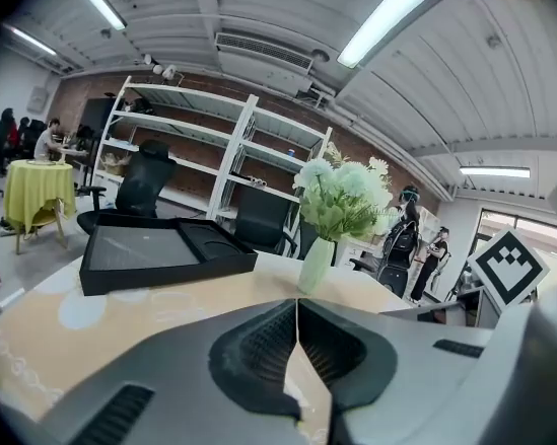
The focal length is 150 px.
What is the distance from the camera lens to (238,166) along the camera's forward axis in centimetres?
220.0

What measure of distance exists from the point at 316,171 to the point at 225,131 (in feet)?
7.912

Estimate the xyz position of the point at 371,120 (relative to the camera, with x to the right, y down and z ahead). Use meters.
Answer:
(1.623, -1.866, 2.150)

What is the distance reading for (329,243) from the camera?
0.298 meters

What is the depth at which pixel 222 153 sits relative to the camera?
219.6cm

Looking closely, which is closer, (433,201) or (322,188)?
(322,188)

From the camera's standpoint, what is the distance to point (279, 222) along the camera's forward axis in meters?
1.539

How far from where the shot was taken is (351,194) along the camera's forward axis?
236 mm

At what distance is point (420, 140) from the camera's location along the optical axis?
1.920 metres

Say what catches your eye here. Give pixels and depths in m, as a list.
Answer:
- black tray (164,253): 0.268 m

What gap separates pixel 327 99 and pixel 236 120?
53.82 inches

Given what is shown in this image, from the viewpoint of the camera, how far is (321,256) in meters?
0.295

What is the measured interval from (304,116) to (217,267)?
2.704 metres

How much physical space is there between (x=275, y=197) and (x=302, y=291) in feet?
4.378

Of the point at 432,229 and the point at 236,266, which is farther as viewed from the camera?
the point at 432,229

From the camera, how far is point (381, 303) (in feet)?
1.125

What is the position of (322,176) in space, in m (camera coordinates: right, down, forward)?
(0.087, -0.093, 0.293)
